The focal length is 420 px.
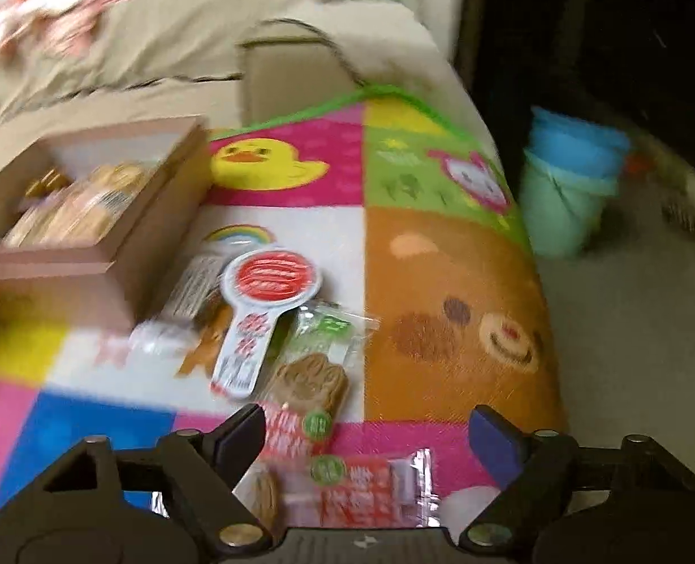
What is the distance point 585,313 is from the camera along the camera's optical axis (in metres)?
1.065

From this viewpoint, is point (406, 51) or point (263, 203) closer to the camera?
point (263, 203)

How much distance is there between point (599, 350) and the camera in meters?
0.962

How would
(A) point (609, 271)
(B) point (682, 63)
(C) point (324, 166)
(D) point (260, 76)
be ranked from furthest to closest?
(B) point (682, 63)
(A) point (609, 271)
(D) point (260, 76)
(C) point (324, 166)

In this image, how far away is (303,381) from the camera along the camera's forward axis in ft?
0.673

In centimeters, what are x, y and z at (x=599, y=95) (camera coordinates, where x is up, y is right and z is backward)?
(145.9, 188.6, -256.9)

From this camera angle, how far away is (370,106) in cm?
48.6

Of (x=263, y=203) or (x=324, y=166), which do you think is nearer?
(x=263, y=203)

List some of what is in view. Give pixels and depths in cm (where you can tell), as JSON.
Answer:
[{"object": "red packet", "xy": [359, 489]}, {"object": "red-and-white spoon-shaped pack", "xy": [261, 302], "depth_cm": 24.0}, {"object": "paw-shaped biscuit", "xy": [309, 382], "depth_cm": 20.6}, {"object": "box", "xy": [94, 224], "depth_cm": 25.0}]

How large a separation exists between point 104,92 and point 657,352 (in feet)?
5.646

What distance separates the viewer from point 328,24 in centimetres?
45.3

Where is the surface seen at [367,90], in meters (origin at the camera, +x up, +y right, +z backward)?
(0.231, 0.022, -0.472)

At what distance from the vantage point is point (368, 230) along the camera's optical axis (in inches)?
12.71

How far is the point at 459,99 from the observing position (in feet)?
1.526

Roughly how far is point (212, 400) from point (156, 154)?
263mm

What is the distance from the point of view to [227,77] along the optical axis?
0.980 m

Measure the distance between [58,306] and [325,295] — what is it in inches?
6.91

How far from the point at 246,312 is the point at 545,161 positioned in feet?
3.546
